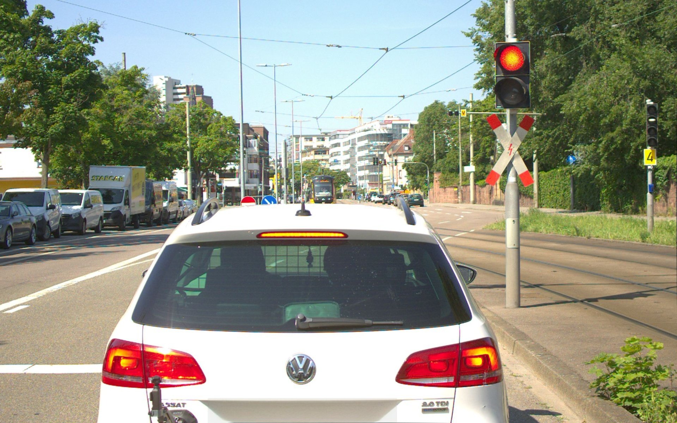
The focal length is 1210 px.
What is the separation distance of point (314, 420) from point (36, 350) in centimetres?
768

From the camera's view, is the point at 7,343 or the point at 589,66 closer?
the point at 7,343

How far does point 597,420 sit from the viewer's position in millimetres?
7806

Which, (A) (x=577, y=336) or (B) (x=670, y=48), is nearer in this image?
(A) (x=577, y=336)

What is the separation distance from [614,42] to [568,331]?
45446 mm

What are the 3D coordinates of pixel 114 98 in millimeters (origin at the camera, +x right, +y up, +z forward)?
(-11721, 5730, 63885)

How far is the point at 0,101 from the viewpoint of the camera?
46.0 metres

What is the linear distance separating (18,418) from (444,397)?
4507mm

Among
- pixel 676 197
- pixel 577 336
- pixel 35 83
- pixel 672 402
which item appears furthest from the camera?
pixel 676 197

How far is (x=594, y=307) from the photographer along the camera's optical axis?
1399 centimetres

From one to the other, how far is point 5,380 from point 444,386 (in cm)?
606

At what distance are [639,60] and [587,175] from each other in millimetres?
16928

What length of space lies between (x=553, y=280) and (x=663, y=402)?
10.8 metres

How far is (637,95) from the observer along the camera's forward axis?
5186 cm

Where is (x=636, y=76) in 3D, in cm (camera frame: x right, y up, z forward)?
(1287, 557, 5172)

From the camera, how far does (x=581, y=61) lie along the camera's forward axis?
56.4 m

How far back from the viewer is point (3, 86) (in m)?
45.9

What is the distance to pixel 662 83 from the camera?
168 feet

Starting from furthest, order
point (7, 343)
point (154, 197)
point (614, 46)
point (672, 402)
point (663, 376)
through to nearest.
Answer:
point (154, 197) > point (614, 46) > point (7, 343) > point (663, 376) > point (672, 402)

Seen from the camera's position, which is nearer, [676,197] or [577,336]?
[577,336]

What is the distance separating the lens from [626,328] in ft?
39.1

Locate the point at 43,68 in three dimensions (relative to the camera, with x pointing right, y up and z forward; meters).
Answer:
(-13.31, 6.27, 55.01)

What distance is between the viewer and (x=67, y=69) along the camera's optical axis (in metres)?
57.2
